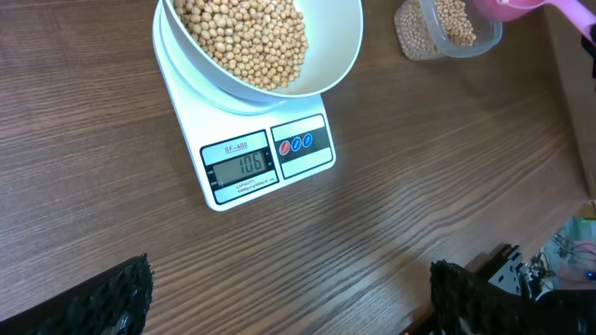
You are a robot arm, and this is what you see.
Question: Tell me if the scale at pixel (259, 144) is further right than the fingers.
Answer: No.

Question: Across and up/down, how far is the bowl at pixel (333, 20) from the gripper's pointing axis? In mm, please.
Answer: To center the bowl at pixel (333, 20) on the tool axis, the gripper moves 33 mm right and 73 mm up.

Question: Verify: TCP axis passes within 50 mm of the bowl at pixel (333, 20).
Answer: No.

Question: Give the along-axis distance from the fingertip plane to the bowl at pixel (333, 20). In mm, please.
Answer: The approach depth from the fingertips to the bowl at pixel (333, 20) is about 247 mm.

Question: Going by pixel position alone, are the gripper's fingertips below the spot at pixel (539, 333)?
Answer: No.

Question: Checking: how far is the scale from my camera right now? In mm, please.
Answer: The z-distance from the camera to the scale is 295 mm.

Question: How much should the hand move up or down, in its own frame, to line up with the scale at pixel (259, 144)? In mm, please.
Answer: The gripper's vertical error to the scale at pixel (259, 144), expressed in its own frame, is 37 mm down.

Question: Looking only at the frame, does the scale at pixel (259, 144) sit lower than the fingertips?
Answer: No.

